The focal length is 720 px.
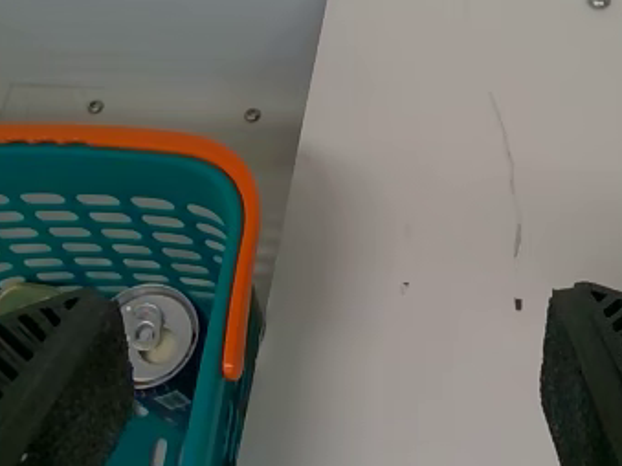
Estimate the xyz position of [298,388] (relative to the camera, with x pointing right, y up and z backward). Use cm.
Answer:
(-0.6, -7.6, -35.2)

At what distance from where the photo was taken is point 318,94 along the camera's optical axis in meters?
0.426

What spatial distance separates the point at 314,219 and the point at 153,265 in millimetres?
138

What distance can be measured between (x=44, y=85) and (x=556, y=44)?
1.424 feet

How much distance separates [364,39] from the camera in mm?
438

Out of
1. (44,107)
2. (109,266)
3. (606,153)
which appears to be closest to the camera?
(606,153)

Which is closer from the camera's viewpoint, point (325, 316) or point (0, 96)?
point (325, 316)

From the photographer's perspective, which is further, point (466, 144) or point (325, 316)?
point (466, 144)

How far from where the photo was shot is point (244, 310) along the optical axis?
306 mm

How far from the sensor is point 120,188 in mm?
407

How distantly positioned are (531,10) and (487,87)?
2.52 inches

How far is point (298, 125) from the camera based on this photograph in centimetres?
58.8

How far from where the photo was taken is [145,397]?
365 mm

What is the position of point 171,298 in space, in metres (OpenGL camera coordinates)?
(-0.069, -0.033, -0.367)

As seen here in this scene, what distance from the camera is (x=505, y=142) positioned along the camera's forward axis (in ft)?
1.292

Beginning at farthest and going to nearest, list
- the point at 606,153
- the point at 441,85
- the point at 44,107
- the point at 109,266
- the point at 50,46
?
the point at 44,107, the point at 50,46, the point at 109,266, the point at 441,85, the point at 606,153

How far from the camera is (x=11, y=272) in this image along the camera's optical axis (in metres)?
0.498

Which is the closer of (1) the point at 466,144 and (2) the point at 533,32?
(1) the point at 466,144

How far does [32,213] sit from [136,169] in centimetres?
9.4

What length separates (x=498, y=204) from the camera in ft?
1.239

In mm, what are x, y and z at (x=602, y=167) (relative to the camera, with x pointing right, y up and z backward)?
(159, 36, -377)

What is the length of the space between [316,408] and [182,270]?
0.165 m

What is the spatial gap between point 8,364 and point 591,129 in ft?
1.172
